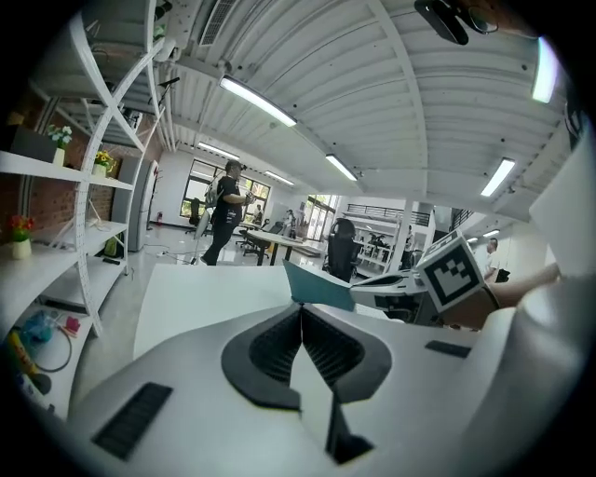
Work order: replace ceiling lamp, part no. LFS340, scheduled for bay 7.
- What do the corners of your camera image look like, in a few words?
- Dark, almost black
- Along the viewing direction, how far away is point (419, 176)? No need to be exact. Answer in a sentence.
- The distance from the camera to point (419, 176) comes out to 2.5m.
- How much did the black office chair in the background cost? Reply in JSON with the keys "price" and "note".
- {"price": null, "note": "The photo doesn't show what the chair cost."}
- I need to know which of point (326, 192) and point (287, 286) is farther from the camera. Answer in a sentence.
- Between point (287, 286) and point (326, 192), the one that lies farther from the camera is point (326, 192).
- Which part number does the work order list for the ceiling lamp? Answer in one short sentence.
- The work order lists part number LFS340.
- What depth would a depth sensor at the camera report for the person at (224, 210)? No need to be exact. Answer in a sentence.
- As far as I can tell, the person at (224, 210) is 1.6m from the camera.
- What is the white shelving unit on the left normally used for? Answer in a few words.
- Storing and displaying items
